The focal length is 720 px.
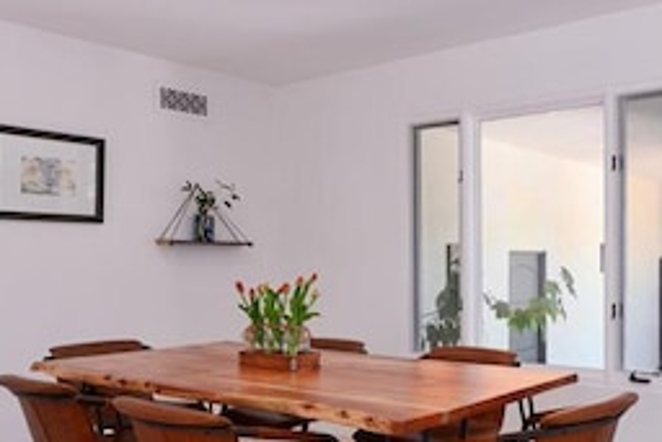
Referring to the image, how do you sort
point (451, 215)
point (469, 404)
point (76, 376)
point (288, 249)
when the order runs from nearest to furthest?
point (469, 404), point (76, 376), point (451, 215), point (288, 249)

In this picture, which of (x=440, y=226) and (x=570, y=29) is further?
(x=440, y=226)

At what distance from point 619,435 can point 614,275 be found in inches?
33.8

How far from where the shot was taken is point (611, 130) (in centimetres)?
370

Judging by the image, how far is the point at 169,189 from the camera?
201 inches

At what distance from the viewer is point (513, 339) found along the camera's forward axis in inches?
170

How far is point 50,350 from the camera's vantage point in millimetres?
4150

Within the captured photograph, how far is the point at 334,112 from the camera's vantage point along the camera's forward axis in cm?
525

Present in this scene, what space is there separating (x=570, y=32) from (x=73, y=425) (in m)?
3.08

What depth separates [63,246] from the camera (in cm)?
461

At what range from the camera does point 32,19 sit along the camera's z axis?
4370mm

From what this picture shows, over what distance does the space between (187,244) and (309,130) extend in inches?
46.8

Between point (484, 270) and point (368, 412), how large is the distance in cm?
254

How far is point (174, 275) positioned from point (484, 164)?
2.21 m

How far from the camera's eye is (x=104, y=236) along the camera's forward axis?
4.79m

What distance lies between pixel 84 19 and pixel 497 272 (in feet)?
9.07

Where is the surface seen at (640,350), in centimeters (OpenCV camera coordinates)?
(169, 70, 364)

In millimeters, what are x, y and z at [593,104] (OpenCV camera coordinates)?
(1482, -654, 3820)

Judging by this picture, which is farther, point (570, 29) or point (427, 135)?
point (427, 135)

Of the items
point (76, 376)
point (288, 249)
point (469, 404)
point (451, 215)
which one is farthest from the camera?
point (288, 249)

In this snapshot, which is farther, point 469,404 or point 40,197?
point 40,197

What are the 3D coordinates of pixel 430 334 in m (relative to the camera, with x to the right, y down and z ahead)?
(0.69, 0.75, 4.70)

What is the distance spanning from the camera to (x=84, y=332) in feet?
15.3
